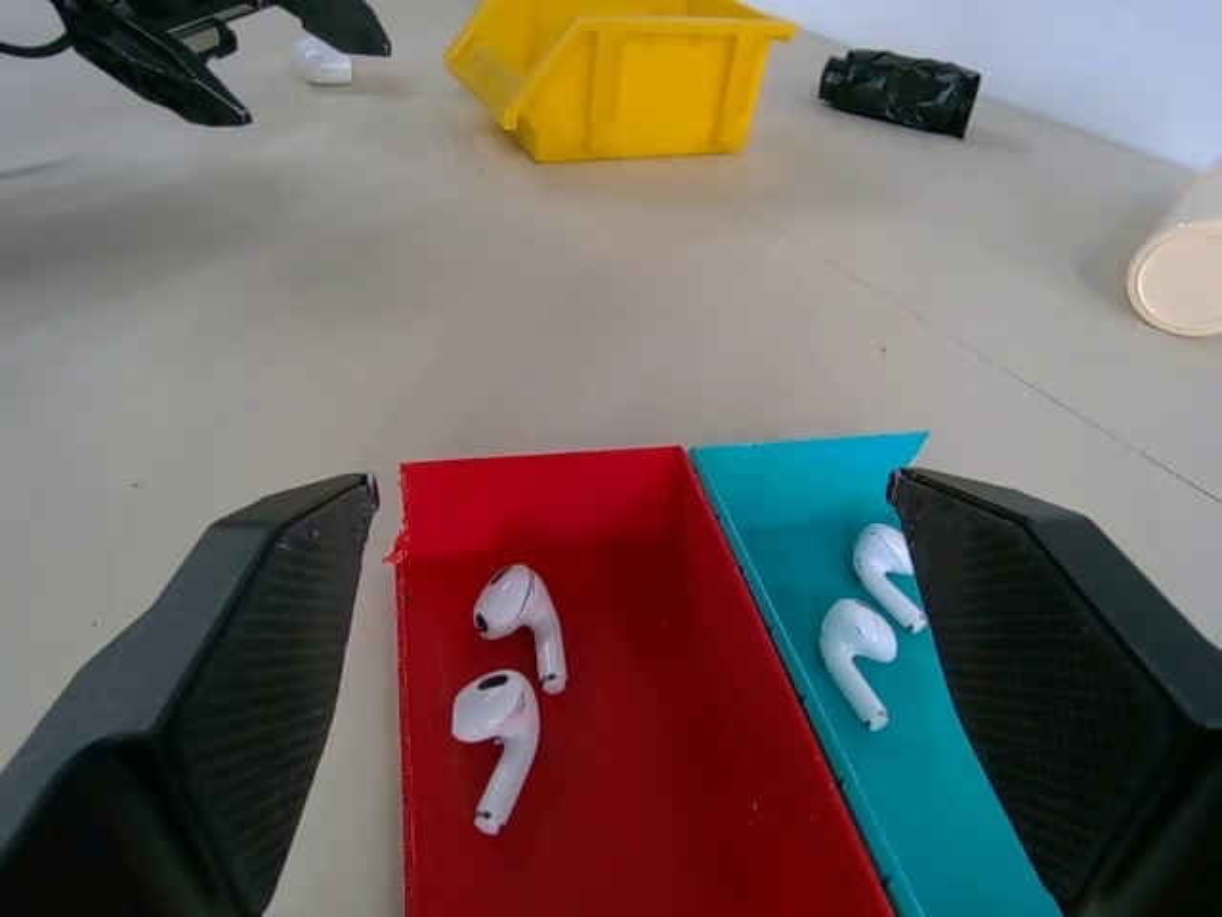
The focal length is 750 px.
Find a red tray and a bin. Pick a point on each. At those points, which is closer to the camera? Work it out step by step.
Red tray: pixel (680, 793), depth ≈ 18.2 cm
Bin: pixel (583, 77), depth ≈ 40.2 cm
Depths: 18.2 < 40.2
Closer to the camera: red tray
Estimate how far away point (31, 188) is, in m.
0.36
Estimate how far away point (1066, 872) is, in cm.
6.6
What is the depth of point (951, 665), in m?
0.09
